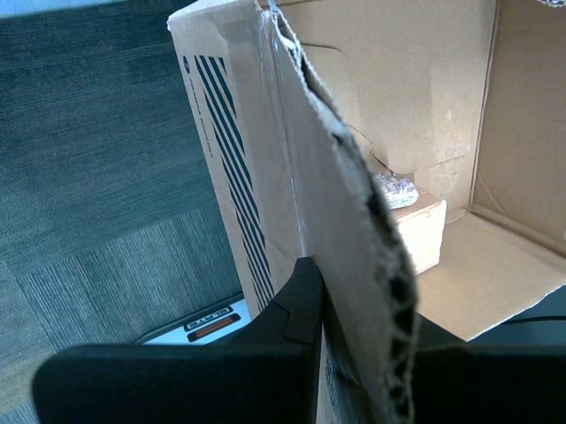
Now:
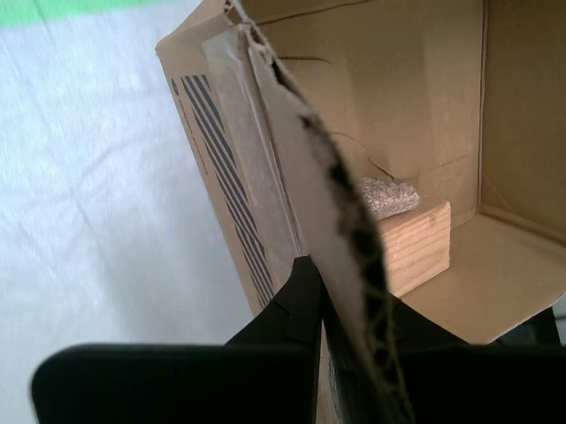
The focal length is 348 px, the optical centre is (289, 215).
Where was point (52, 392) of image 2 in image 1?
on the gripper
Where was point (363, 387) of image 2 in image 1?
on the gripper
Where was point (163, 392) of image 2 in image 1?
on the gripper
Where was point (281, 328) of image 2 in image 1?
on the gripper
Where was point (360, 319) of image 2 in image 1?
on the gripper
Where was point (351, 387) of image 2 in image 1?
on the gripper
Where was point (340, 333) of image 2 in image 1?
on the gripper
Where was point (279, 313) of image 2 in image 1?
on the gripper
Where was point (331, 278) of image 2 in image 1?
on the gripper
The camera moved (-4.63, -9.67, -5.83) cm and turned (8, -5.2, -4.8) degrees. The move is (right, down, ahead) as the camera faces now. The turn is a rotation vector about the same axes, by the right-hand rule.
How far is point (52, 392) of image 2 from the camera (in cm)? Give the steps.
In image 1: it moves with the camera, so can't triangulate
Depth ≈ 3.5 cm
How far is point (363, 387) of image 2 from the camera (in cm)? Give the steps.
In image 1: it moves with the camera, so can't triangulate
Depth ≈ 6.9 cm
